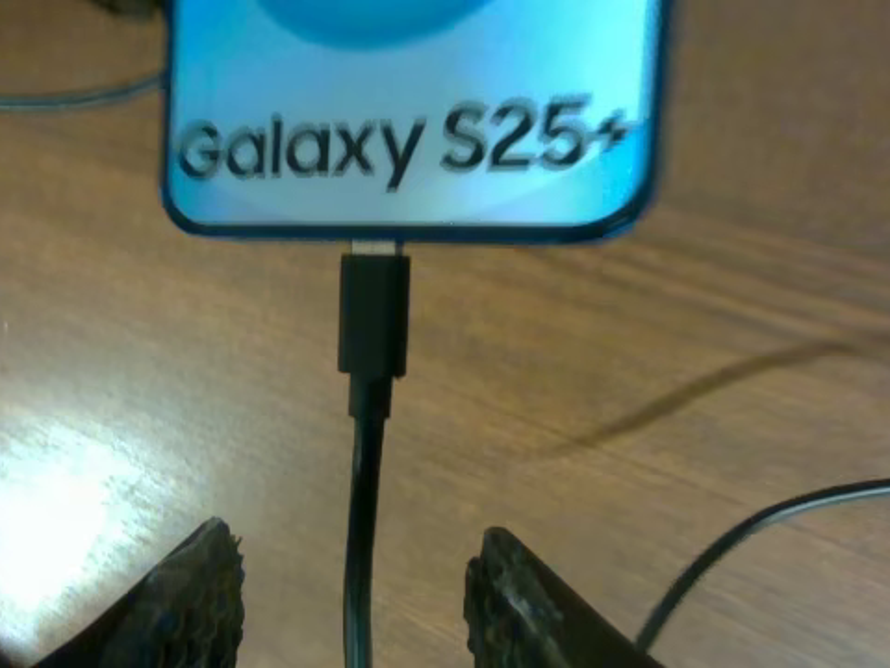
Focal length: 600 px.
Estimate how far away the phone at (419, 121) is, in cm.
9.0
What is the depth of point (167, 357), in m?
0.342
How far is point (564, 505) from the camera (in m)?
0.256
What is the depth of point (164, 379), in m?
0.341
